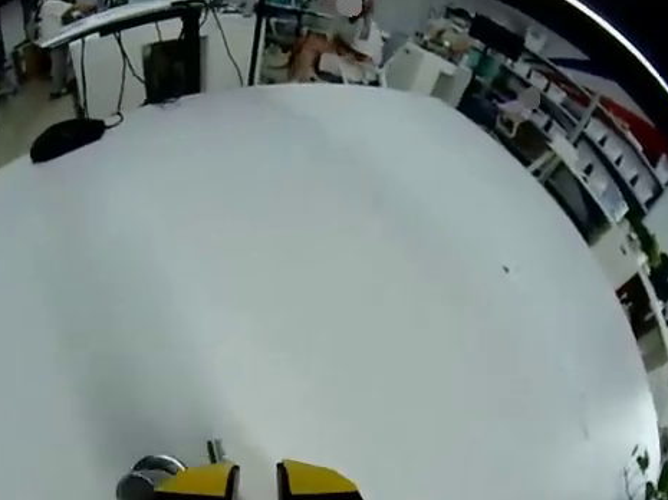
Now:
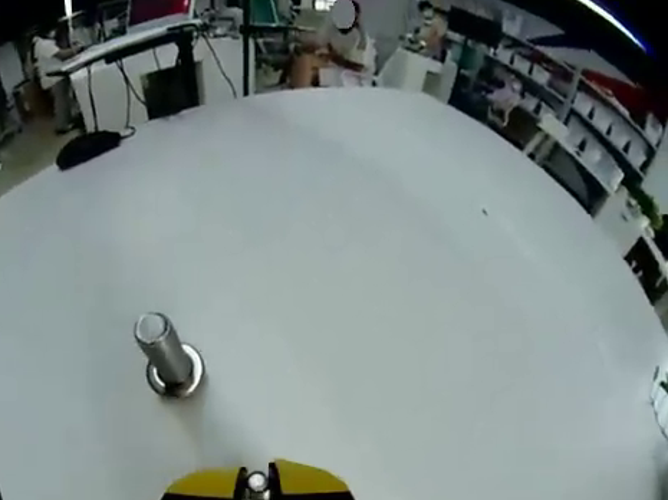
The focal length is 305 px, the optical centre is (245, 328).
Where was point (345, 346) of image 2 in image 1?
[345, 452]
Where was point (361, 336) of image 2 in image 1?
[363, 439]
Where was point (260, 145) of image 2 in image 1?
[267, 155]
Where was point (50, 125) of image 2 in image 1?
[46, 88]
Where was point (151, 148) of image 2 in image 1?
[140, 139]
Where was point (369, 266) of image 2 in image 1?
[383, 345]
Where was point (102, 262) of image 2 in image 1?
[70, 310]
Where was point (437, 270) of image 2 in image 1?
[453, 349]
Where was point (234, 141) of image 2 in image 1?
[237, 145]
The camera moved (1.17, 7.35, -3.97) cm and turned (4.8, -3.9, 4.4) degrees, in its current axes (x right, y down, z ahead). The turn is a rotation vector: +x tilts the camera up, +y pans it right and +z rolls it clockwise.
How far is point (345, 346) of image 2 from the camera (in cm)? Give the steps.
In image 1: (345, 452)
Lens distortion: too large to triangulate
Estimated depth ≈ 20.0 cm
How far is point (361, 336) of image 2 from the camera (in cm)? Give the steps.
In image 1: (363, 439)
Lens distortion: too large to triangulate
Estimated depth ≈ 20.4 cm
